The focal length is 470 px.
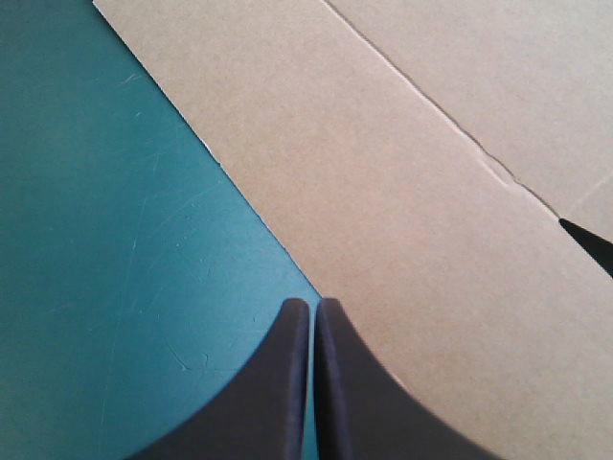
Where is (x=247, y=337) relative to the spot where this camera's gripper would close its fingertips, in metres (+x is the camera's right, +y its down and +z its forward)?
(-0.027, 0.026, 0.091)

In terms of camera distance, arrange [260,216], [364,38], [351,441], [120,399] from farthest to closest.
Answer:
[364,38] > [260,216] > [120,399] > [351,441]

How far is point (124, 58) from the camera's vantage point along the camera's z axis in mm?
279

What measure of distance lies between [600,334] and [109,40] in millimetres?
299

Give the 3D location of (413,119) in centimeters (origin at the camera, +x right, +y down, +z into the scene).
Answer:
(5.8, -4.8, 25.5)

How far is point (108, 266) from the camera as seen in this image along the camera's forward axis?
23.0 centimetres

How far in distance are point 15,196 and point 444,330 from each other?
0.732 feet

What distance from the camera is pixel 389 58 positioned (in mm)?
270

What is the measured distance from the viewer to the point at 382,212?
0.234 meters

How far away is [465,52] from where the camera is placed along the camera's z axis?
0.269m

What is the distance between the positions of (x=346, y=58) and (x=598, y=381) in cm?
20.1

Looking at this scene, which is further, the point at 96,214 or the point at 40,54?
the point at 40,54

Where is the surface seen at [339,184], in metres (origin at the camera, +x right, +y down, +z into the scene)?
(0.017, -0.012, 0.241)

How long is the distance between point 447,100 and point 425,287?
0.104m

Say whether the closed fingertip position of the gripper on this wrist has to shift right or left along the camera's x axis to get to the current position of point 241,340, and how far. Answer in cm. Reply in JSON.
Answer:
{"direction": "left", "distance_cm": 3.0}

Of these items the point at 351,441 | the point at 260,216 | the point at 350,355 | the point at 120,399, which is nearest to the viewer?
the point at 351,441

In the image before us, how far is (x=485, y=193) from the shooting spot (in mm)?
235

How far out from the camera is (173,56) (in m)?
0.278

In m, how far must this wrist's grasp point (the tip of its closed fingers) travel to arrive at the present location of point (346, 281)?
0.101

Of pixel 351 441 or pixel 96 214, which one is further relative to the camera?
pixel 96 214

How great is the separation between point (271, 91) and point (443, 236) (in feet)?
0.402

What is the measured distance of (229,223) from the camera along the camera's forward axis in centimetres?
23.6

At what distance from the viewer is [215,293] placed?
222 mm

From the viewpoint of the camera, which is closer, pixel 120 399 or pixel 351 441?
pixel 351 441

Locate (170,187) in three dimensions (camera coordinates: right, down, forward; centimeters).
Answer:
(-7.0, -1.1, 24.5)

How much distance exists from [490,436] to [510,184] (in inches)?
4.56

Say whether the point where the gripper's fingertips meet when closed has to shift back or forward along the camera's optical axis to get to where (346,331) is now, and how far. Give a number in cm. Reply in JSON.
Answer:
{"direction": "back", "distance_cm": 2.3}
